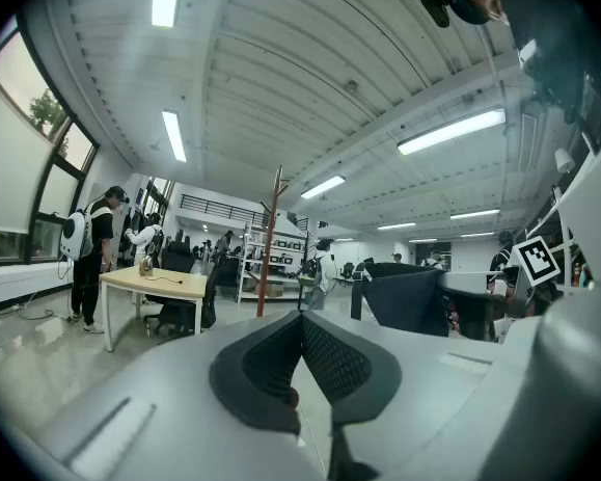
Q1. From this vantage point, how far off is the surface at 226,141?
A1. around 2130 mm

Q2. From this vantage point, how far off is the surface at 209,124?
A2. around 1729 mm

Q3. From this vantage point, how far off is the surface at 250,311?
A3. around 2945 mm

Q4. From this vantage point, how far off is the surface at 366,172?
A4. around 2602 mm

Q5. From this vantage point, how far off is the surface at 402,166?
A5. around 2207 mm

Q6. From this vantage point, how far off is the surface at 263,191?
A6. around 4060 mm

